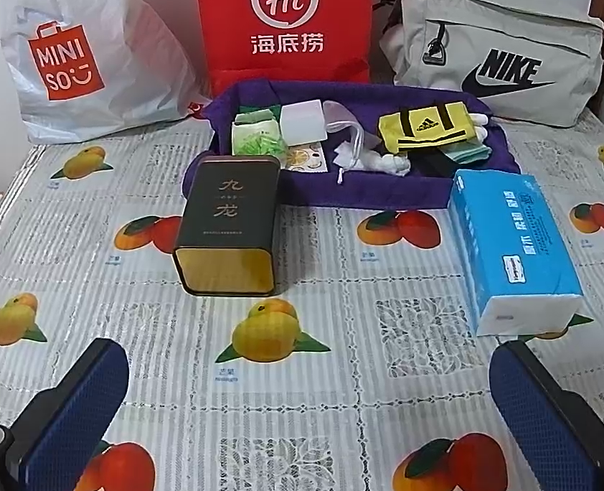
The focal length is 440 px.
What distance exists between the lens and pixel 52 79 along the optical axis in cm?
45.6

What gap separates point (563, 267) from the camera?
31.8cm

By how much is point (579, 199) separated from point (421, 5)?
1.123 ft

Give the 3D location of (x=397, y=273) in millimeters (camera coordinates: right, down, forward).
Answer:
(86, 26, 395)

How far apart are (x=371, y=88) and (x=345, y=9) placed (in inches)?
4.54

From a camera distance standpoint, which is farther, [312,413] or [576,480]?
[312,413]

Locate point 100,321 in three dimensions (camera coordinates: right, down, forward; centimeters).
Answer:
(-17.7, 6.9, 35.7)

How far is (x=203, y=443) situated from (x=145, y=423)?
0.154 ft

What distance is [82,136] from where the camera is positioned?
53.8cm

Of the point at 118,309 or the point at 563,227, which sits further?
the point at 563,227

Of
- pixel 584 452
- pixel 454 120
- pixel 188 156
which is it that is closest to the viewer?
pixel 584 452

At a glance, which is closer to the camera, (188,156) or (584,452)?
(584,452)

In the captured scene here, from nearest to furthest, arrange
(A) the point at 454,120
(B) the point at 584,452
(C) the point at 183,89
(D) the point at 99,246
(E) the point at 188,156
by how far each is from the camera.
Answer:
(B) the point at 584,452
(D) the point at 99,246
(A) the point at 454,120
(E) the point at 188,156
(C) the point at 183,89

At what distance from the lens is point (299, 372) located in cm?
32.6

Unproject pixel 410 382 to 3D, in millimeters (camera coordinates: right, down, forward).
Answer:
(81, 105, 316)

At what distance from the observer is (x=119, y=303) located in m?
0.372

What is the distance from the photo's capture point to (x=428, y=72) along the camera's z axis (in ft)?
1.849

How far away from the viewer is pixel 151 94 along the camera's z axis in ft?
1.707

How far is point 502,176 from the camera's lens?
39.3 cm

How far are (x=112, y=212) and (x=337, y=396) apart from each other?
0.309 metres

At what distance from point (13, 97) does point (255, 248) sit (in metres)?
0.639

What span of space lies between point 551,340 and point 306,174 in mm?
280

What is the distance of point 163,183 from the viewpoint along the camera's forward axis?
48.5cm
